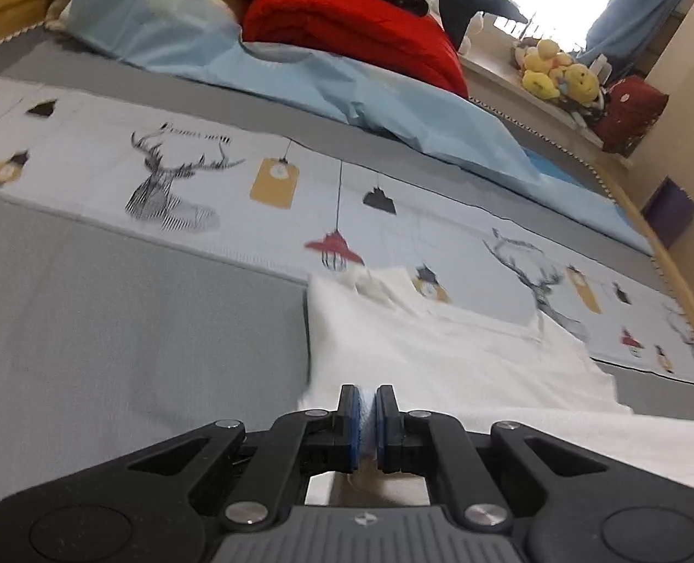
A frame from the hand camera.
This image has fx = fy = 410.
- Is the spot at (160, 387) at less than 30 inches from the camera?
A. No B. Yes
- B
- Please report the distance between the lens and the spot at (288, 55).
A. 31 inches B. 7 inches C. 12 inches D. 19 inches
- A
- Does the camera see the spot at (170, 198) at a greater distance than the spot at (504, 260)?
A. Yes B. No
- B
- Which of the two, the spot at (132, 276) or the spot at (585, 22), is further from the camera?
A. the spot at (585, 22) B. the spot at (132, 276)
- A
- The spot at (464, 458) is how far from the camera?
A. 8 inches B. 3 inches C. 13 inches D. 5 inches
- B
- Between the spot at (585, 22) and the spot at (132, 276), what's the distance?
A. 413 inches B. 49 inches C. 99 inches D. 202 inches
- C
